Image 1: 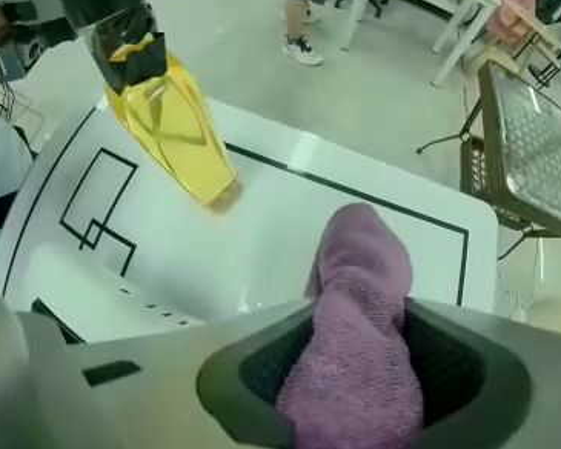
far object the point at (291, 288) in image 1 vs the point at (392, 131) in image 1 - the point at (392, 131) in image 1
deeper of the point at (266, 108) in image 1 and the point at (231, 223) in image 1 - the point at (266, 108) in image 1
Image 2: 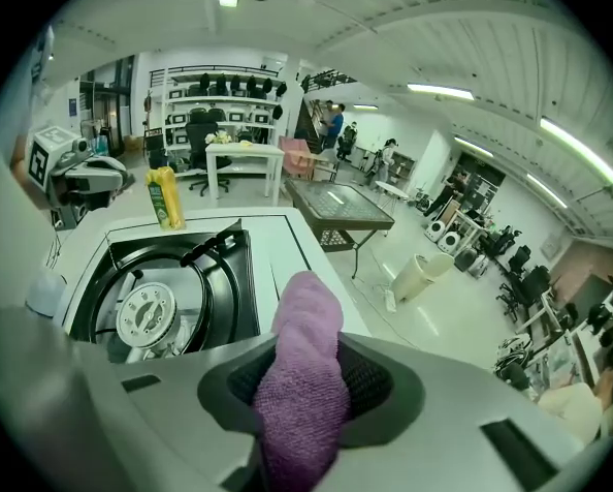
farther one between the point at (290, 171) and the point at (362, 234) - the point at (290, 171)
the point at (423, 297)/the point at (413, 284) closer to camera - the point at (413, 284)
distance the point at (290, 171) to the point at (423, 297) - 118.9 in
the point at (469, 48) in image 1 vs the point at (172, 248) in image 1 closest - the point at (172, 248) in image 1
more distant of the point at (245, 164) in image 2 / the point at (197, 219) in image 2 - the point at (245, 164) in image 2
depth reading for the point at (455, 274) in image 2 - 74.8 in
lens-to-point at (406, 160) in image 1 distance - 43.7 in
